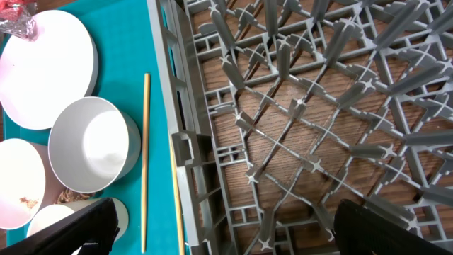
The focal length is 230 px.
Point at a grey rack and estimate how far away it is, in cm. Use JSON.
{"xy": [185, 80], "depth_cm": 25.1}
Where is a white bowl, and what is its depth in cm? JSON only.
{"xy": [49, 64], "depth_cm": 36.9}
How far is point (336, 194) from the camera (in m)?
0.260
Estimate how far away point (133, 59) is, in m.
0.337
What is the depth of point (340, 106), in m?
0.249
